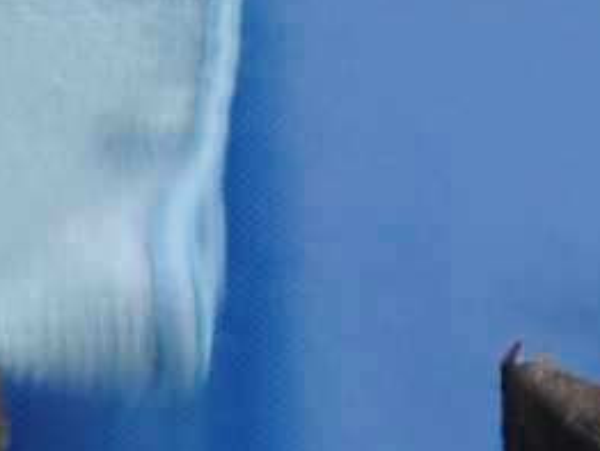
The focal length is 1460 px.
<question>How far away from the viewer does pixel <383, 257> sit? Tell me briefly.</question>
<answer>The depth of pixel <383, 257> is 26.4cm.</answer>
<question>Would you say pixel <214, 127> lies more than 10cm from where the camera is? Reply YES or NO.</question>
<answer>YES</answer>
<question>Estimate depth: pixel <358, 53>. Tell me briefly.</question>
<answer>The camera is separated from pixel <358, 53> by 27.9cm.</answer>
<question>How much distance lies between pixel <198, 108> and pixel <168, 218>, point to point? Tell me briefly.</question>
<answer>The straight-line distance between pixel <198, 108> and pixel <168, 218> is 2.3cm.</answer>
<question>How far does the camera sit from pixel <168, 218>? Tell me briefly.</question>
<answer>The photo places pixel <168, 218> at a depth of 24.9cm.</answer>
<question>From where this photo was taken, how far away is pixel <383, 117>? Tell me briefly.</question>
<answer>The camera depth at pixel <383, 117> is 27.5cm.</answer>
